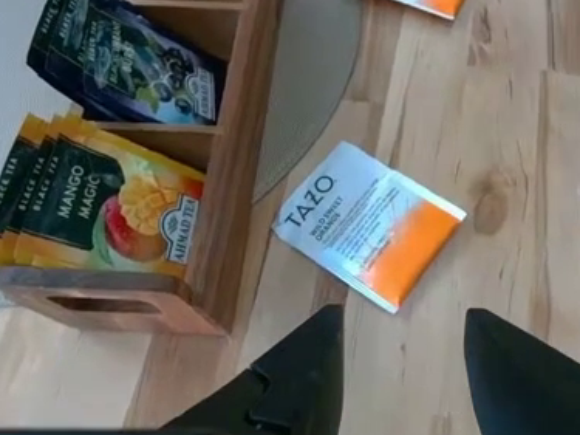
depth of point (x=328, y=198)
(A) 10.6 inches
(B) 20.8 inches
(A) 10.6 inches
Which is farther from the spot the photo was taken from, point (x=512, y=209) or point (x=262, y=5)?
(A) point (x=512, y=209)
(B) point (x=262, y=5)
(B) point (x=262, y=5)
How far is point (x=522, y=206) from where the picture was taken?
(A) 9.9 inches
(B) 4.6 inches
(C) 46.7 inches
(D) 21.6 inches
(A) 9.9 inches
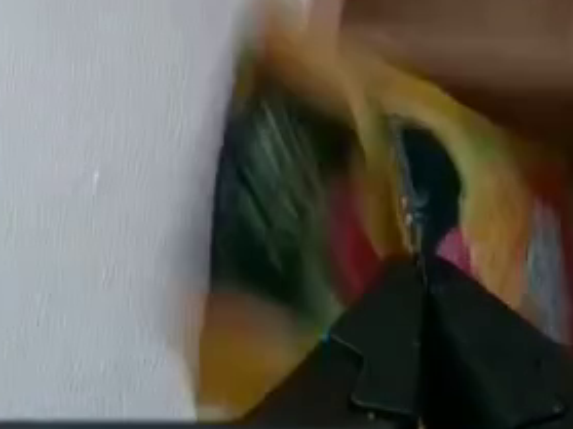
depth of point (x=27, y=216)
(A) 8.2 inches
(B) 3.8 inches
(A) 8.2 inches
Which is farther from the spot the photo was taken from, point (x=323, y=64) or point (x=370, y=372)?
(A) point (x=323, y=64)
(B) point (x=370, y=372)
(A) point (x=323, y=64)
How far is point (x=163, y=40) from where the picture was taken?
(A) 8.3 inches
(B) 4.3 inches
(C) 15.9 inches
(A) 8.3 inches
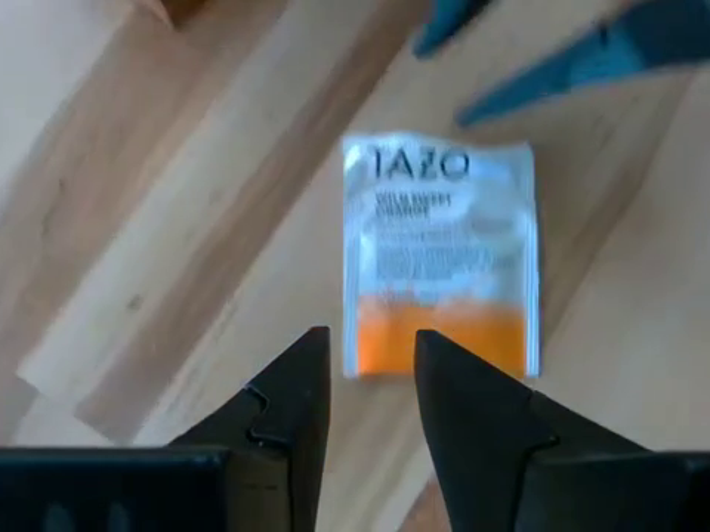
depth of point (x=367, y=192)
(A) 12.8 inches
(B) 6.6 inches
(B) 6.6 inches
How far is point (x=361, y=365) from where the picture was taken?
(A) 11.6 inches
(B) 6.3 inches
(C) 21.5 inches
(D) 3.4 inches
(B) 6.3 inches
